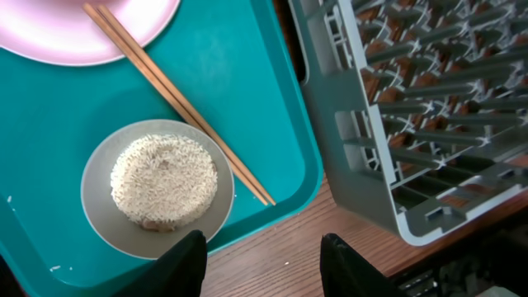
If the white bowl at [142, 243] were pushed sideways toward the image's middle, would it go left or right?

right

Which way does the white bowl at [142, 243] travel if it's shoved inward, toward the photo's middle, right or left?

right

